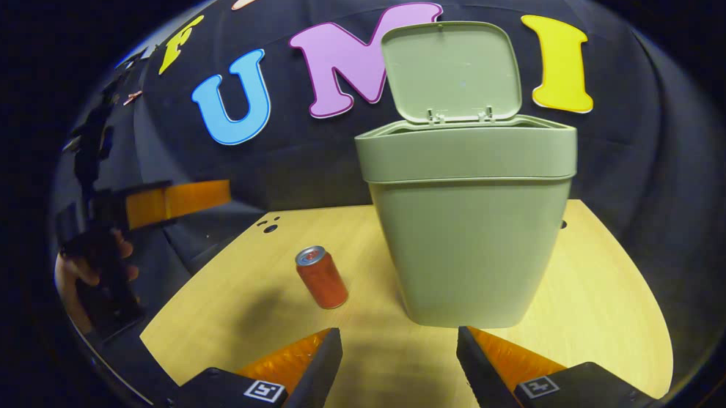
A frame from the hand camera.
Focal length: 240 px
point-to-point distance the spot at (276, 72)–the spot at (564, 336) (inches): 32
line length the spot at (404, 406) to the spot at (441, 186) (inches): 11
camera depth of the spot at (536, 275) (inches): 7
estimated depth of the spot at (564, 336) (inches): 7
